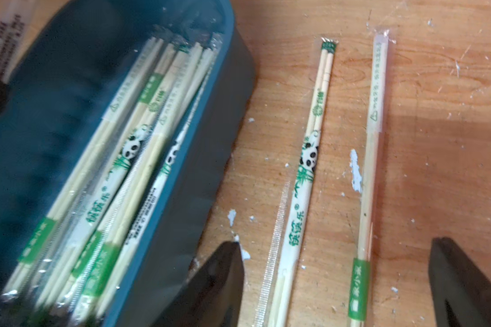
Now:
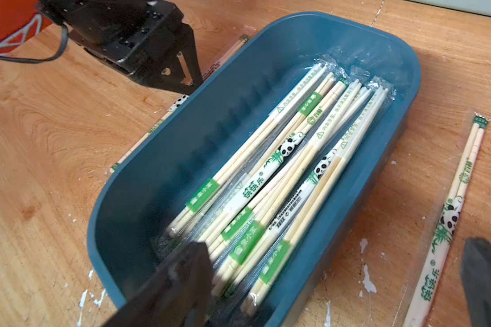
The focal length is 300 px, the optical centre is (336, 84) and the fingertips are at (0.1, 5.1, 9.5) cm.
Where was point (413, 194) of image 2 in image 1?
[274, 145]
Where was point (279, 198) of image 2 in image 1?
[130, 207]
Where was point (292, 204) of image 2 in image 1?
[147, 207]
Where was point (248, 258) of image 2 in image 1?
[108, 285]
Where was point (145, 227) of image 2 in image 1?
out of view
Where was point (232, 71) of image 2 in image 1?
[34, 87]
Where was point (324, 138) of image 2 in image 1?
[169, 123]
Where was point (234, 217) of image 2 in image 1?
[83, 248]
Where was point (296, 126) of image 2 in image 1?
[138, 119]
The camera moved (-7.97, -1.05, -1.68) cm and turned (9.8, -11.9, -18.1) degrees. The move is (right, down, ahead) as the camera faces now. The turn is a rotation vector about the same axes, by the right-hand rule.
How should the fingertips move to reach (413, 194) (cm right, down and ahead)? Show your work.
Same point in image 1: (274, 145)
Lens distortion: small
With the camera's turn undone = (274, 145) rotated by (-9.8, 11.9, 18.1) degrees = (311, 184)
Shift in x = 311 - 413 = -102 px
Pixels from centre = 311 - 336 = -25 px
Depth = (focal length × move right - pixels from centre × move ahead) / shift = (300 × (-7.97) - (-25) × (-1.68)) / (-102) = (-2391 - 42) / (-102) = -2433 / (-102) = 23.9 cm
Right of the camera ≈ 6.2 cm
Down from the camera ≈ 8.1 cm
Offset = (right, down, depth) - fingertips = (6.2, 8.1, 23.9) - (0.1, 5.1, 9.5) = (6.1, 3.0, 14.4) cm
Is that point where the fingertips would close? no
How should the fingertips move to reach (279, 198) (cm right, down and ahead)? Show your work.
Same point in image 1: (130, 207)
Lens distortion: small
With the camera's turn undone = (130, 207) rotated by (-9.8, 11.9, 18.1) degrees = (168, 192)
Shift in x = 168 - 279 = -111 px
Pixels from centre = 168 - 336 = -168 px
Depth = (focal length × move right - pixels from centre × move ahead) / shift = (300 × (-7.97) - (-168) × (-1.68)) / (-111) = (-2391 - 282.24) / (-111) = -2673.24 / (-111) = 24.1 cm
Right of the camera ≈ -4.6 cm
Down from the camera ≈ 8.6 cm
Offset = (right, down, depth) - fingertips = (-4.6, 8.6, 24.1) - (0.1, 5.1, 9.5) = (-4.7, 3.5, 14.6) cm
Is that point where the fingertips would close? no
